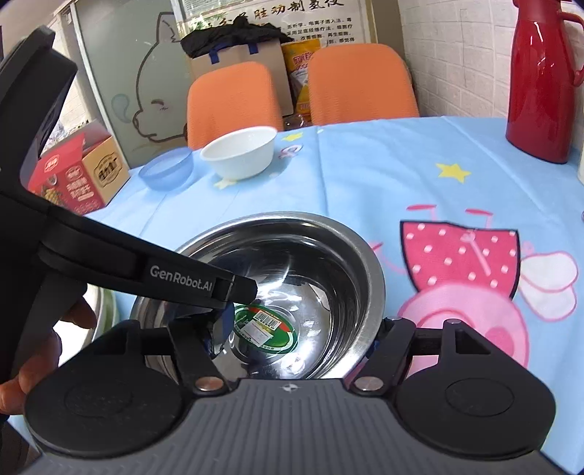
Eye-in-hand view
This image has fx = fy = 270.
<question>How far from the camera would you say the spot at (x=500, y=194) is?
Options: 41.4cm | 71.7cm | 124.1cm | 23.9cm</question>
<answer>23.9cm</answer>
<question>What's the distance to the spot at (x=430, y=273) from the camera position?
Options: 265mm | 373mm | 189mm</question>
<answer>189mm</answer>
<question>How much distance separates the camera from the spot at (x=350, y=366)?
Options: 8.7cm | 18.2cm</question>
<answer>8.7cm</answer>
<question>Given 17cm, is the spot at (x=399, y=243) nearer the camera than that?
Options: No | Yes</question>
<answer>No</answer>
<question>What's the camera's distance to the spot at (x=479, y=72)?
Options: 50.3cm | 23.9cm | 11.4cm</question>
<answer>50.3cm</answer>
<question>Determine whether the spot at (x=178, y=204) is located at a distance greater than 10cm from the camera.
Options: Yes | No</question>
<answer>Yes</answer>
